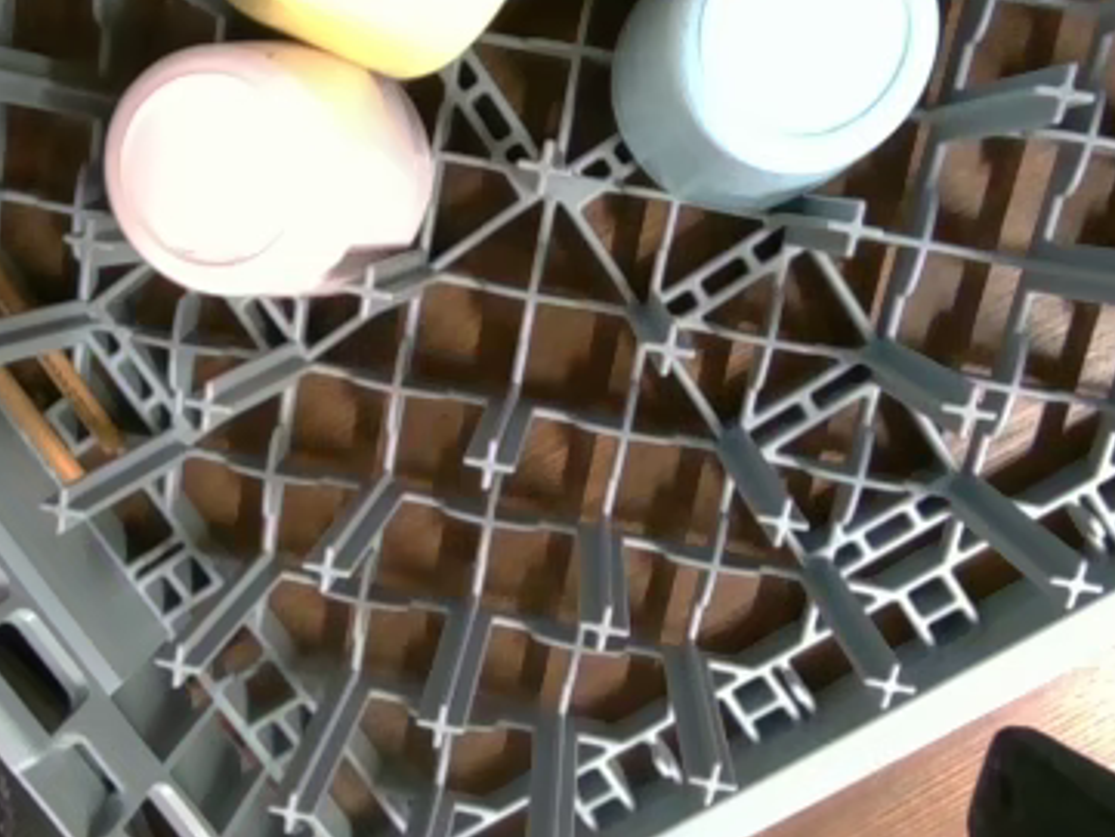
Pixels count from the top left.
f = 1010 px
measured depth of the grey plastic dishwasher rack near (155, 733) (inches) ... 13.0
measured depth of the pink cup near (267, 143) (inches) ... 9.1
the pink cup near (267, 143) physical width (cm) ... 5.8
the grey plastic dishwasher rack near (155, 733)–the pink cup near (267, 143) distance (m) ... 0.205
